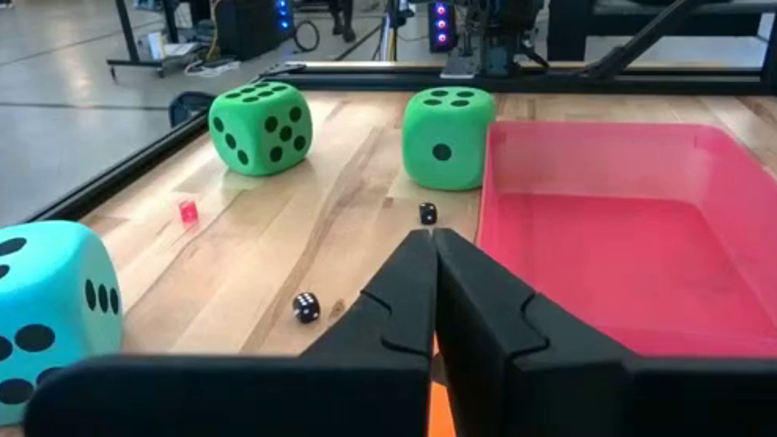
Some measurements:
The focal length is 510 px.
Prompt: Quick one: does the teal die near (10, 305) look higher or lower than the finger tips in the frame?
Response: lower

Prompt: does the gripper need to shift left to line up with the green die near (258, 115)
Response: yes

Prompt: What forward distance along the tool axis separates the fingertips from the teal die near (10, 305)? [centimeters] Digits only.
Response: 10.7

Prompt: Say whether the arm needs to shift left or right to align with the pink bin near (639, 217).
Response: right

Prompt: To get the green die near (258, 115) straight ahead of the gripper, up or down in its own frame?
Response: down

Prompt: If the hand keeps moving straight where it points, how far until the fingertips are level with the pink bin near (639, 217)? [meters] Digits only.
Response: 0.278

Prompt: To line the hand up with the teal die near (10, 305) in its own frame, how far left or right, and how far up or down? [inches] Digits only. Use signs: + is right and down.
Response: -7.6, 3.7

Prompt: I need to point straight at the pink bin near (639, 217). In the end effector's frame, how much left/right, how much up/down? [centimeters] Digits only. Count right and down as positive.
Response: 19.5, 13.2

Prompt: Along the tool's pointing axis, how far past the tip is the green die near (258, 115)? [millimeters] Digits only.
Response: 385

